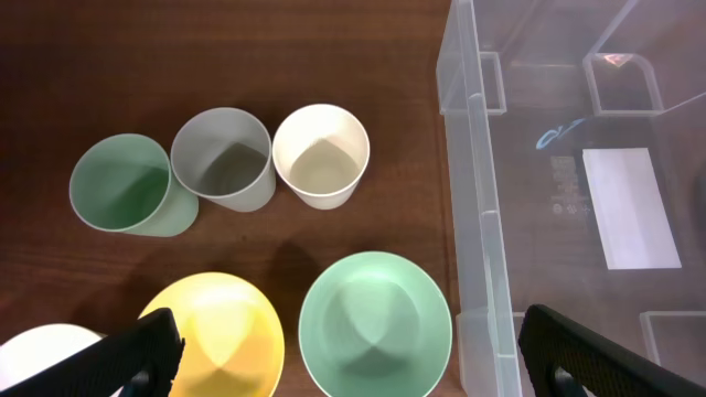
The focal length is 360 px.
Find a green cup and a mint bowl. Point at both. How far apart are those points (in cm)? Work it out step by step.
Green cup: pixel (122, 183), depth ~ 31.4 cm
Mint bowl: pixel (375, 323), depth ~ 32.3 cm
Gap across the image ~ 25.7 cm
Depth gap = 32.3 - 31.4 = 0.9 cm
Total distance = sqrt(gap across the image**2 + depth gap**2) = sqrt(25.7**2 + 0.9**2) = 25.7 cm
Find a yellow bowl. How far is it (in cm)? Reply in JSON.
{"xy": [221, 330], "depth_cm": 31.8}
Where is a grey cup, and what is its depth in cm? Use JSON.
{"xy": [224, 158], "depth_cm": 34.1}
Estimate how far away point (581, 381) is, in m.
0.07
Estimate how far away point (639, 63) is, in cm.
40.4
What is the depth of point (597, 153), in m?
0.37
